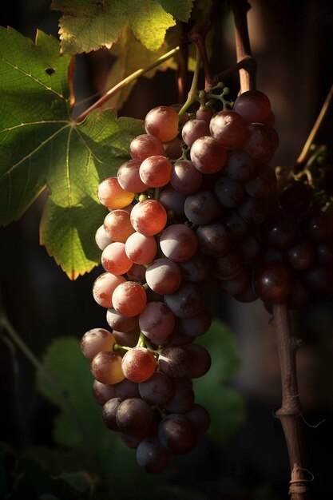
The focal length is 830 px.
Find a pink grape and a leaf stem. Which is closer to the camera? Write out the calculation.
Pink grape: at (148, 217), depth ≈ 36.8 cm
Leaf stem: at (127, 82), depth ≈ 43.1 cm
Comparison: 36.8 < 43.1
Closer to the camera: pink grape
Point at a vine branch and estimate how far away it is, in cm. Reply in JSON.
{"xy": [291, 402], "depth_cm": 38.2}
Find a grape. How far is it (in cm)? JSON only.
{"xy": [273, 282], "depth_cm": 38.6}
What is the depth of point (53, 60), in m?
0.419
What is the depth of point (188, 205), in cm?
37.3
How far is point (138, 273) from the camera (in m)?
0.390
